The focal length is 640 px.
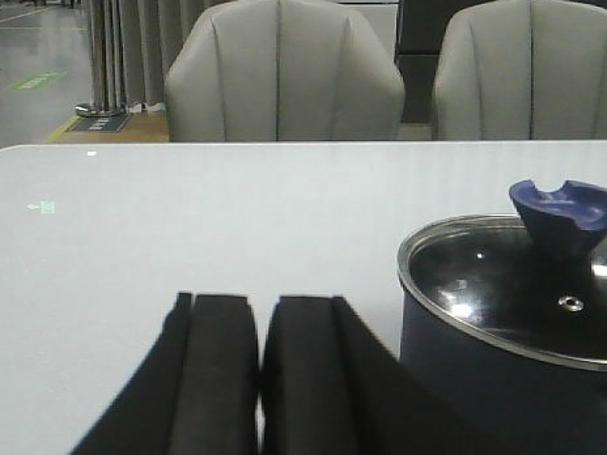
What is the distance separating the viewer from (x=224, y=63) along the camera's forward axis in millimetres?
1293

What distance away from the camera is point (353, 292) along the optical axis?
1.732 ft

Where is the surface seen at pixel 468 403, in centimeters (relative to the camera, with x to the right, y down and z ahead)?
(8.4, 8.9, 34.0)

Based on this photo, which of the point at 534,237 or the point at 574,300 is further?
the point at 534,237

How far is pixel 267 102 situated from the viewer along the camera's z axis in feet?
4.407

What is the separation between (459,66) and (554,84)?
0.220 m

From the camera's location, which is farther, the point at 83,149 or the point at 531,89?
the point at 531,89

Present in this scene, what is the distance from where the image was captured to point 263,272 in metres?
0.554

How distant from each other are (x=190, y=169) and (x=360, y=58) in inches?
24.14

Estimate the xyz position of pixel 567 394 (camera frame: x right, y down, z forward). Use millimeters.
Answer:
(120, 76, 309)

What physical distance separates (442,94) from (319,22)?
299mm

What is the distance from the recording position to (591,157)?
2.845 ft

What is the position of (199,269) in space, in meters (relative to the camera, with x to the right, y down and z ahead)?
(-0.090, 0.037, 0.552)

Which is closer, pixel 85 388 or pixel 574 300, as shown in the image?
pixel 574 300

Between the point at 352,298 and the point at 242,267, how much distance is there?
4.08 inches

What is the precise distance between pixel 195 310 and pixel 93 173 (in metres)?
0.706

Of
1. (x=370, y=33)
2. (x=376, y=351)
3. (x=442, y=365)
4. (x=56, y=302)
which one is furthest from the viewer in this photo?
(x=370, y=33)

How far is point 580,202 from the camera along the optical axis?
1.206ft

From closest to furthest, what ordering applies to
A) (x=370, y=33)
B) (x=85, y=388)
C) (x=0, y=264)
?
(x=85, y=388) < (x=0, y=264) < (x=370, y=33)

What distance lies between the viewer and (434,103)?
123.6 cm

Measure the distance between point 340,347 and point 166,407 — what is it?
3.0 centimetres

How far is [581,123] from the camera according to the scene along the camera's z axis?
1334 mm

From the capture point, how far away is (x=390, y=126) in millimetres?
1262
